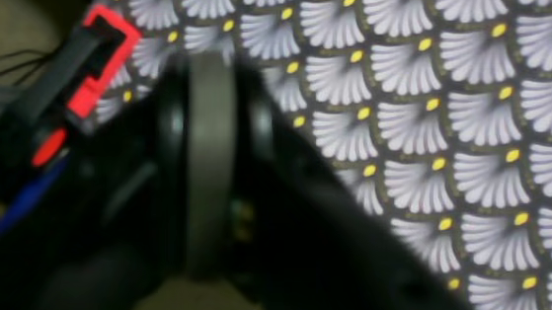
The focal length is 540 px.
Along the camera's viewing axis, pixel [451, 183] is 9.8 inches out.
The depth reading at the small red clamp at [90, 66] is 10.1 inches.
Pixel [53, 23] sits 42.8 inches from the camera.
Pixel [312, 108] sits 10.1 inches from the camera.
